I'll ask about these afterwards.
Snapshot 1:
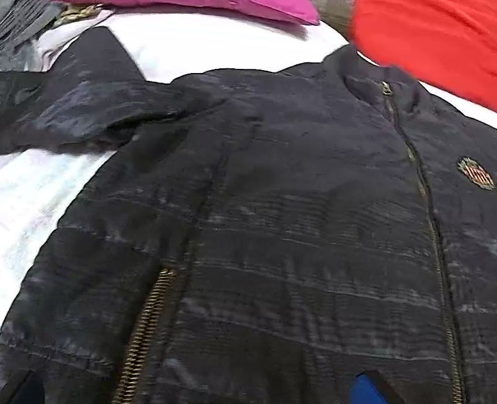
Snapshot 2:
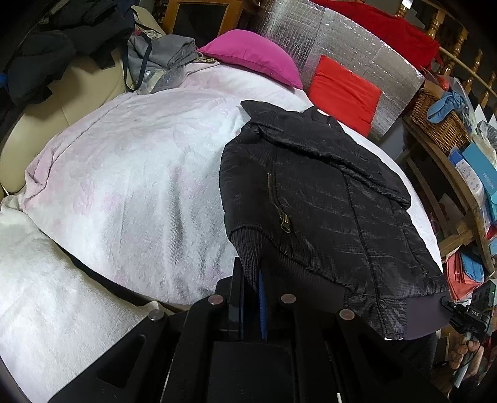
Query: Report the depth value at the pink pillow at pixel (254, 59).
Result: 0.476 metres
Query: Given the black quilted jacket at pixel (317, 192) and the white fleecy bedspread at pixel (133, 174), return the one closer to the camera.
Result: the white fleecy bedspread
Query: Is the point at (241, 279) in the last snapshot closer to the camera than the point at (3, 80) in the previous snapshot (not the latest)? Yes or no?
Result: yes
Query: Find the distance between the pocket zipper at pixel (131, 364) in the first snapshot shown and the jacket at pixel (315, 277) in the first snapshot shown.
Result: 0.109 metres
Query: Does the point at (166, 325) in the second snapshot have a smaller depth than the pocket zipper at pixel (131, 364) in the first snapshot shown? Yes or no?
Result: yes
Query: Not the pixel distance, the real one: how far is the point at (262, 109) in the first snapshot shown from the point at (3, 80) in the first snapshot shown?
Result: 0.331 metres
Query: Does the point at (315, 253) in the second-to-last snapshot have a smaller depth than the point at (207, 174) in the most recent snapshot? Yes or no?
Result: yes
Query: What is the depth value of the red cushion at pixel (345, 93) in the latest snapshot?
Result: 0.723 metres
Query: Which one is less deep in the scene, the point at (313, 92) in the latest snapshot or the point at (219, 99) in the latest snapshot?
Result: the point at (219, 99) in the latest snapshot
